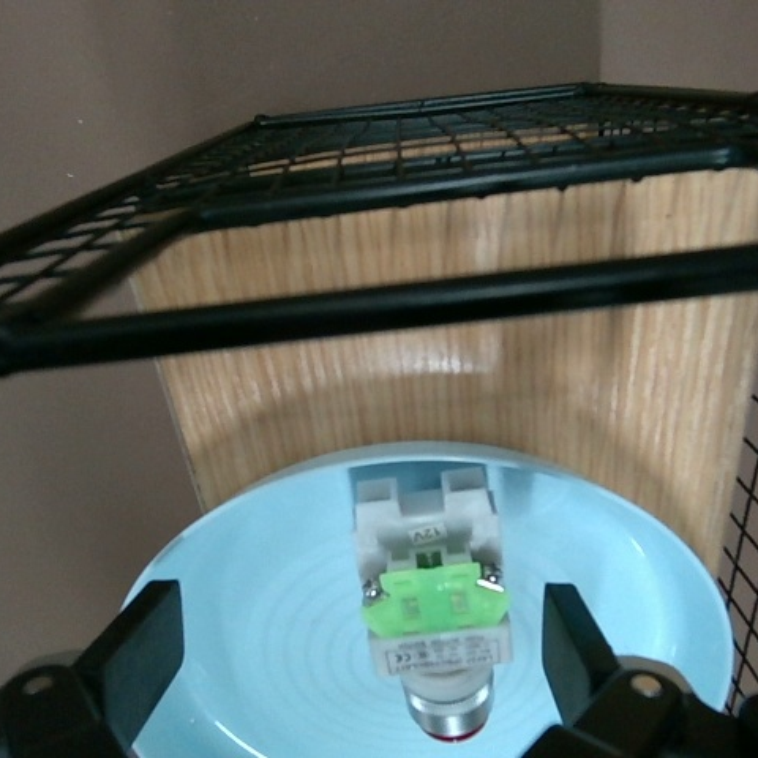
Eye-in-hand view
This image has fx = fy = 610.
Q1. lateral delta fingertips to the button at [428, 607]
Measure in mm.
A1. 17 mm right

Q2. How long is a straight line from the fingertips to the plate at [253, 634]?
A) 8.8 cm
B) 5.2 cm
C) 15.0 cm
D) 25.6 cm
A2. B

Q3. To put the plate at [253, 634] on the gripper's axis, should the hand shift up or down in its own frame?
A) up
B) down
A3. B

